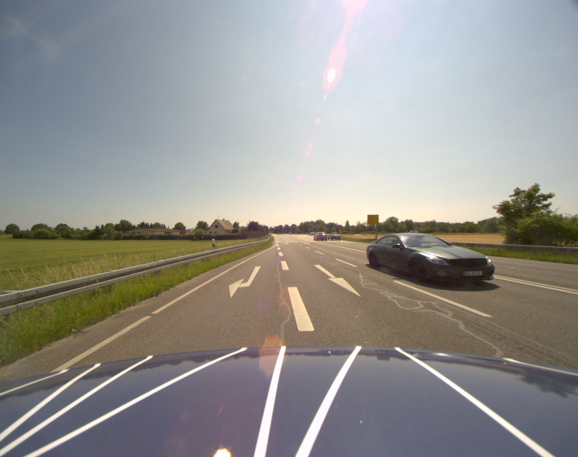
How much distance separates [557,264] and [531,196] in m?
9.05

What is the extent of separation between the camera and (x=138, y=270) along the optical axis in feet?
21.7

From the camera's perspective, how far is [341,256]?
15122 mm

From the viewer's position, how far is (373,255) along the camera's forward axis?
925 cm

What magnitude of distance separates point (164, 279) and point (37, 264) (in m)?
20.4

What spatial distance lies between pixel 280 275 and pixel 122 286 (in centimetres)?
516

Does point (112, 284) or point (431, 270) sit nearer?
point (112, 284)

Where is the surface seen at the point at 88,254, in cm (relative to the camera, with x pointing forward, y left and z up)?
(2529, 2341, -305)

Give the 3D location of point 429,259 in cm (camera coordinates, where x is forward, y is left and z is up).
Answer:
(701, -438, -98)

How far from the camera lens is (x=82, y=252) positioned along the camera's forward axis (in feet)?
92.6

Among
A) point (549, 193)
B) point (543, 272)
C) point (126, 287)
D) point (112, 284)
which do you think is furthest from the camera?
point (549, 193)

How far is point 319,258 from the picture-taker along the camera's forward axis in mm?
13865

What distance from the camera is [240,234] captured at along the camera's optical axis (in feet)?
236

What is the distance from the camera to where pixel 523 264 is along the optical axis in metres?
11.4

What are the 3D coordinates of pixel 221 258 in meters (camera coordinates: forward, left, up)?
(11.62, 3.60, -1.61)

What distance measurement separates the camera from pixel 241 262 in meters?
12.9

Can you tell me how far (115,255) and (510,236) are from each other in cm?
3749

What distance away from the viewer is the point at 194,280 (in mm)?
8080

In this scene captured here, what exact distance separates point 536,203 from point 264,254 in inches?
877

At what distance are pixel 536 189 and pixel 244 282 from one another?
78.7 feet

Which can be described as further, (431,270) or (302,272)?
(302,272)

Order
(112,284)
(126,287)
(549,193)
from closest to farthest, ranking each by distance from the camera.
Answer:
(112,284) → (126,287) → (549,193)

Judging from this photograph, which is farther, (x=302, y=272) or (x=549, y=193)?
(x=549, y=193)
